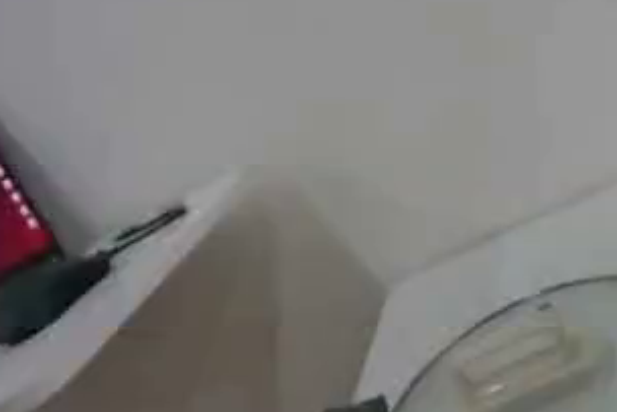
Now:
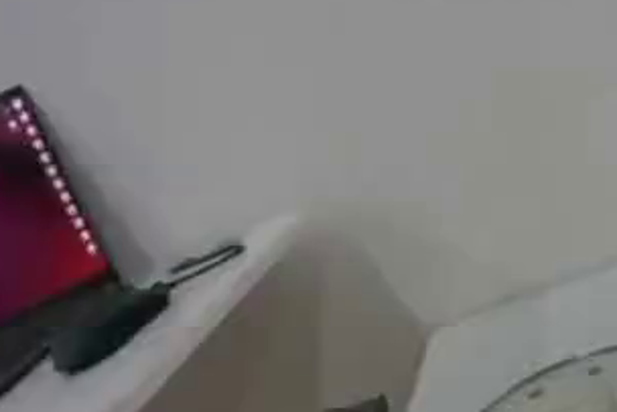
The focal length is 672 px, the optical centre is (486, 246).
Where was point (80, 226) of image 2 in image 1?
[17, 201]
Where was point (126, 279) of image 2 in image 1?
[69, 250]
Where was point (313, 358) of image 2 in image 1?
[272, 320]
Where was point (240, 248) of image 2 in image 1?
[182, 210]
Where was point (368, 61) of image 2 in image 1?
[301, 10]
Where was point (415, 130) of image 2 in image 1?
[355, 80]
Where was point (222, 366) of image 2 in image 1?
[180, 335]
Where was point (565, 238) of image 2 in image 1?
[515, 181]
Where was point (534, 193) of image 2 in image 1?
[481, 138]
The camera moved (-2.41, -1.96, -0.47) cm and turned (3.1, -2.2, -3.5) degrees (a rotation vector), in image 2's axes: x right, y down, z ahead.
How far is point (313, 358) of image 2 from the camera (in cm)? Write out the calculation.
In image 1: (272, 320)
Lens distortion: small
Corrected for the turn = (272, 320) rotated by (-3.1, 2.2, 3.5) degrees = (294, 344)
Parallax in x = 294 − 313 = -19 px
Pixels from centre = 294 − 486 = -192 px
Depth = (focal length × move right − pixels from centre × move ahead) / parallax = (672 × (-2.41) − (-192) × (-0.47)) / (-19) = (-1619.52 − 90.24) / (-19) = -1709.76 / (-19) = 90.0 cm
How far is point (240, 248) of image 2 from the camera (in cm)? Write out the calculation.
In image 1: (182, 210)
Lens distortion: small
Corrected for the turn = (182, 210) rotated by (-3.1, 2.2, 3.5) degrees = (215, 229)
Parallax in x = 215 − 240 = -25 px
Pixels from centre = 215 − 486 = -271 px
Depth = (focal length × move right − pixels from centre × move ahead) / parallax = (672 × (-2.41) − (-271) × (-0.47)) / (-25) = (-1619.52 − 127.37) / (-25) = -1746.89 / (-25) = 69.9 cm
